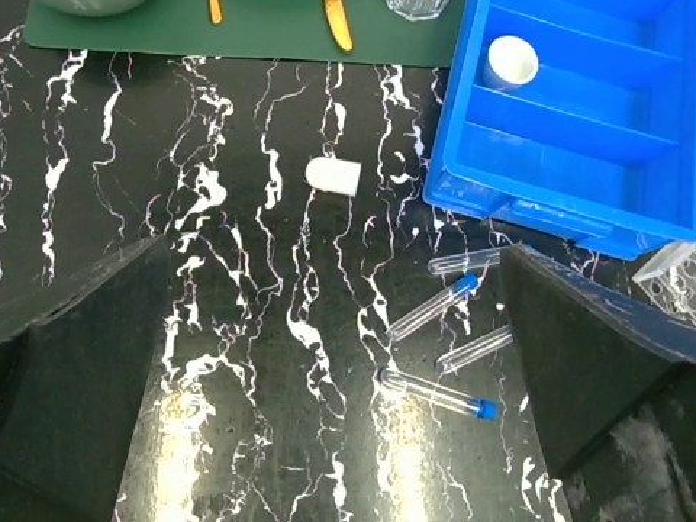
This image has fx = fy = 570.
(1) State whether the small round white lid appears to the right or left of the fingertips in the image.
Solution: right
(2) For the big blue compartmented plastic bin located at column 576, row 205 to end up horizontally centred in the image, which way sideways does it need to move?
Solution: left
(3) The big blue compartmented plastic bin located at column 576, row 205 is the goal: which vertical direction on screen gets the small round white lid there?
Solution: down
